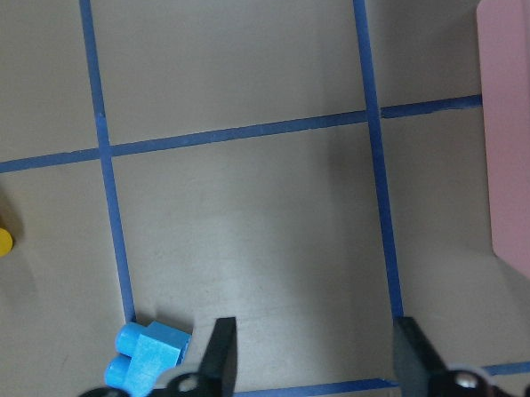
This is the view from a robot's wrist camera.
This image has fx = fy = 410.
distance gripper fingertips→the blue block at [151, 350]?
roughly 235 mm
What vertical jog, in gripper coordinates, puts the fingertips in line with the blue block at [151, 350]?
100 mm down
